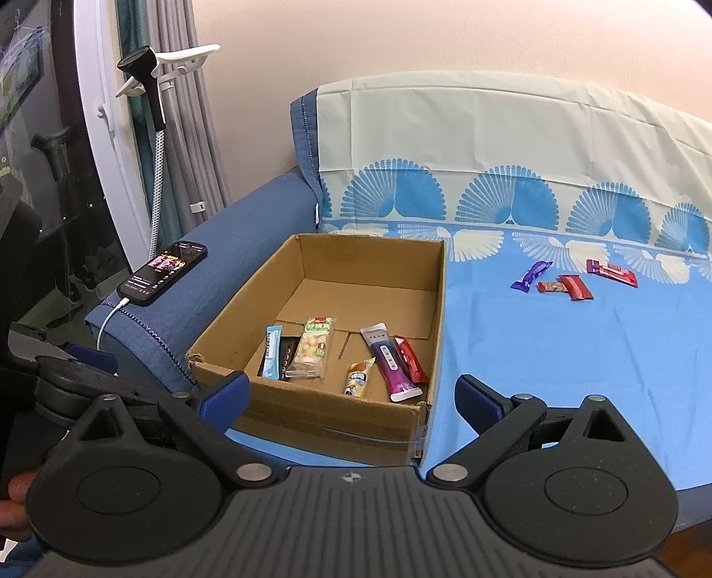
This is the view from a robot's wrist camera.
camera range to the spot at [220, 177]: 114 centimetres
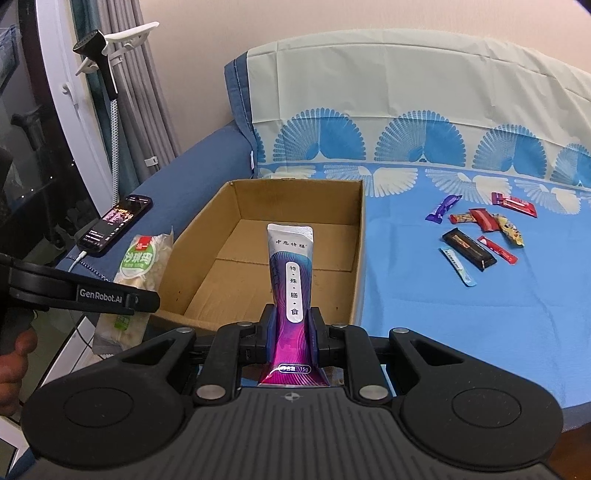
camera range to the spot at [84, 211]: 105 centimetres
